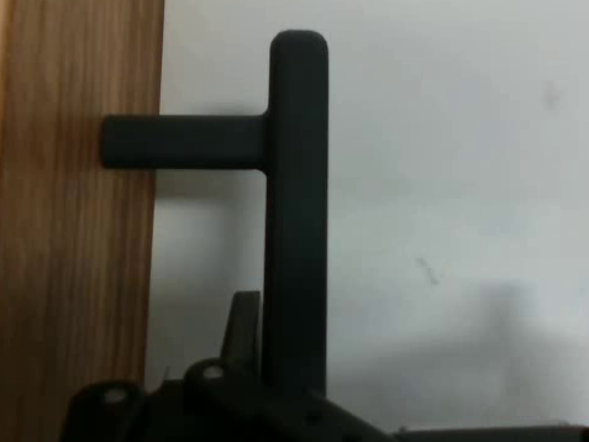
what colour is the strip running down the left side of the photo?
brown

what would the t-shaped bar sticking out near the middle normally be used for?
gripping to pull something open

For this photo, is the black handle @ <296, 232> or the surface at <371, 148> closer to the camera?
the black handle @ <296, 232>

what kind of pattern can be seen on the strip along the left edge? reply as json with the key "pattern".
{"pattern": "wood grain"}

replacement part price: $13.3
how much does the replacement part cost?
$13.3

